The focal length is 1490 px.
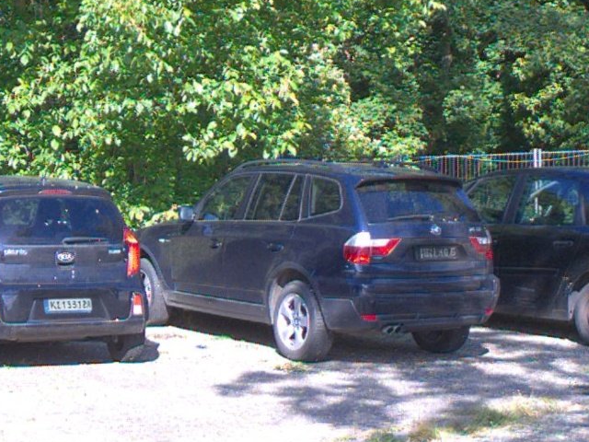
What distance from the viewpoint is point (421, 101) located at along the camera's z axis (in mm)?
37392

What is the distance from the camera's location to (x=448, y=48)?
4006 centimetres

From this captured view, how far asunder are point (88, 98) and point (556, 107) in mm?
22489

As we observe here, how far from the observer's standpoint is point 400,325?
12511 millimetres

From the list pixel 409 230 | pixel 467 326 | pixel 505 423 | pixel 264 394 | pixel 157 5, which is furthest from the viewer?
pixel 157 5

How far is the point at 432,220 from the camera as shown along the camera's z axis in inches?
498

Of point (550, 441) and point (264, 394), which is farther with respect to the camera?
point (264, 394)

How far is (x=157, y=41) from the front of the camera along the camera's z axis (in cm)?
1904

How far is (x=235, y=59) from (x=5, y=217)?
29.5 feet

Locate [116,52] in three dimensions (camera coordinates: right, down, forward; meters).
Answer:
(-2.28, -2.07, 18.97)

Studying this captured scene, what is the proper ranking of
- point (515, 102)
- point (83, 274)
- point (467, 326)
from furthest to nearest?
point (515, 102) → point (467, 326) → point (83, 274)

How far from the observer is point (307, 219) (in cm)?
1309

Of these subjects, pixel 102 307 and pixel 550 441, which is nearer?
pixel 550 441

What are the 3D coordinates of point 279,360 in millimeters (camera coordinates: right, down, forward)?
(-136, 1149, 12957)

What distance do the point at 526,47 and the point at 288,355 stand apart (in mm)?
28450

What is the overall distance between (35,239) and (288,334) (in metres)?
2.54

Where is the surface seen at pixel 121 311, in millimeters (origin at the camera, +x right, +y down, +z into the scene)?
(-1420, 714, 12193)

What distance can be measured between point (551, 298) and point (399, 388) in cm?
387

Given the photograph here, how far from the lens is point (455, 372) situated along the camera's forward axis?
12.4m

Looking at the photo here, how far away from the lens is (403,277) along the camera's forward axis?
12546 millimetres

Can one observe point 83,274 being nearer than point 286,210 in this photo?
Yes

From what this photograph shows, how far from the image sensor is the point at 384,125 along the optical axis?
35.8 meters

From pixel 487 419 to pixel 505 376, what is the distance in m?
2.29
